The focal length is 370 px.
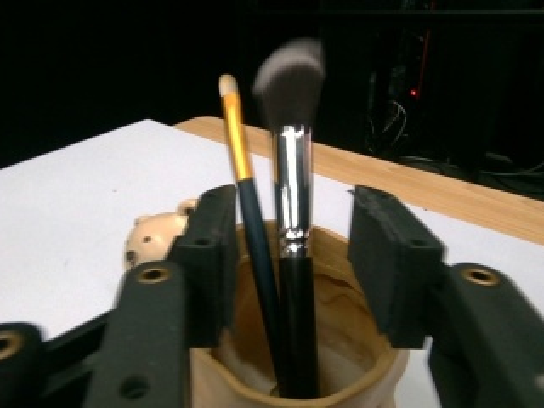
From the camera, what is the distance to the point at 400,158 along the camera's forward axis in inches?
71.01

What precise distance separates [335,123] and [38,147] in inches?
39.83

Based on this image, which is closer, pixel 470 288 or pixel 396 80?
pixel 470 288

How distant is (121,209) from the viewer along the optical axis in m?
0.32

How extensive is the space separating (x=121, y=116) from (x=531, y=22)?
1.05 meters

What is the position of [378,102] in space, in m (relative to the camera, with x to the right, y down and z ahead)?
(0.491, -0.468, 1.717)

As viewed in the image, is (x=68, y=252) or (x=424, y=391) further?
(x=68, y=252)

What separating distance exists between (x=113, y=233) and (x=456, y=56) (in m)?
1.66

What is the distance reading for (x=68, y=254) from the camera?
265 mm

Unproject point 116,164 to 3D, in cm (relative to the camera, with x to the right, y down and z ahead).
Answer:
(-16.9, -4.4, 39.8)

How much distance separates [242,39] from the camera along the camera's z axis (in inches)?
49.75

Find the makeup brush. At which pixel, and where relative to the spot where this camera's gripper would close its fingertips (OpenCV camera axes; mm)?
(293, 247), offset (0, 5, -11)

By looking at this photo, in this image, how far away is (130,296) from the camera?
0.06 meters

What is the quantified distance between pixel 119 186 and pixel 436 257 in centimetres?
33.5

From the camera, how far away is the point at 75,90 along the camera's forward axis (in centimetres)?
98.8

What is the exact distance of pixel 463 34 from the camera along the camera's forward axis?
1471mm

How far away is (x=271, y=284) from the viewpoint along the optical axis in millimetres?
101

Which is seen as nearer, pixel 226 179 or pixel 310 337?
pixel 310 337
